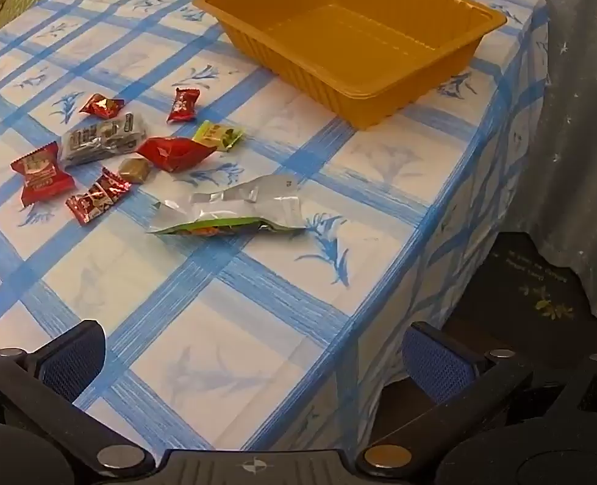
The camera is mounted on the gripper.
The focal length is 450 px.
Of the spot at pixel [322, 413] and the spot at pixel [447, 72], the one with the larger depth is the spot at pixel [447, 72].
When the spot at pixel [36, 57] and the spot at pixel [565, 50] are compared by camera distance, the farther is the spot at pixel [565, 50].
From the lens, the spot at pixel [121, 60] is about 51.9 cm away.
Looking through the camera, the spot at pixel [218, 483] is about 5.3 cm away.
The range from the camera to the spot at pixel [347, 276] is 30.8 cm.
